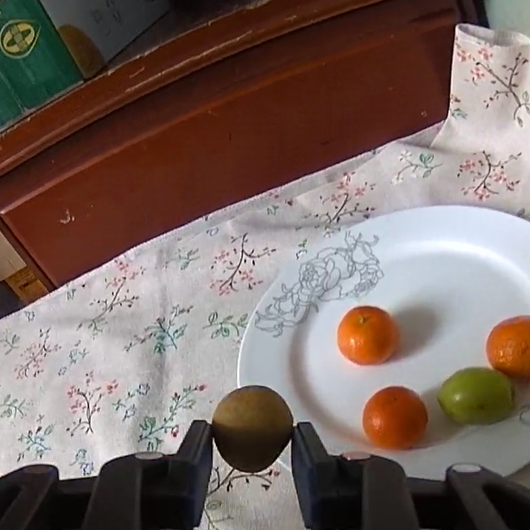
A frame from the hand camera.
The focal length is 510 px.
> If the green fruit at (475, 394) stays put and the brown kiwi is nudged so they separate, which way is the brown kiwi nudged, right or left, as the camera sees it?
Left.
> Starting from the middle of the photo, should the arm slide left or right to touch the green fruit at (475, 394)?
Right.
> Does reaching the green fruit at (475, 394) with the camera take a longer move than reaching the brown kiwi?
Yes.
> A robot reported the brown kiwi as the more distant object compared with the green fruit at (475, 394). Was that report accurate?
No.
